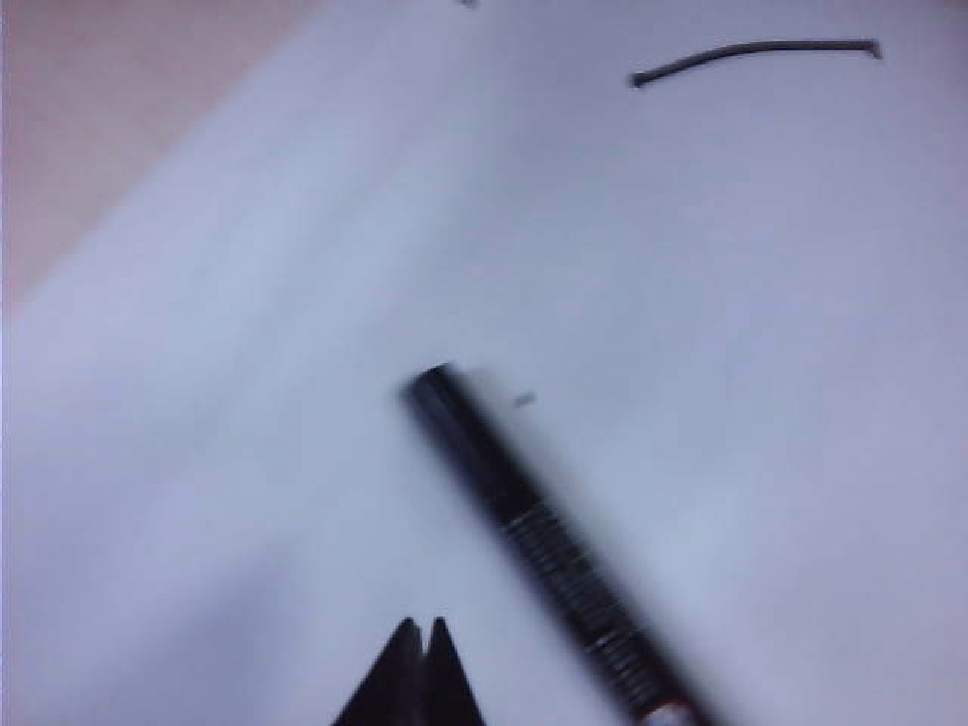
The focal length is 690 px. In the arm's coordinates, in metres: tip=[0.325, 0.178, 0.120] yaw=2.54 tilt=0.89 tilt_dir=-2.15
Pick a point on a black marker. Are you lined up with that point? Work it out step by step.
Black marker: pixel (632, 669)
Where the gripper would land if lowered vertically: (467, 618)
Error right in the picture ≈ 0.040 m
Error up in the picture ≈ -0.009 m
Picture right, in the arm's axes = (cos(yaw), sin(yaw)) = (cos(2.54), sin(2.54)) = (-0.824, 0.566)
Picture up, in the arm's axes = (-sin(yaw), cos(yaw)) = (-0.566, -0.824)
Move = error right · picture right + error up · picture up = 0.040 · (-0.824, 0.566) + (-0.009) · (-0.566, -0.824) = (-0.028, 0.030) m
Target = tip + move = (0.325, 0.178) + (-0.028, 0.030) = (0.297, 0.208) m
Length of the move = √((-0.028)² + 0.030²) = 0.041 m
Lined up (within 0.02 m)? 0.041 ≥ 0.02, so no
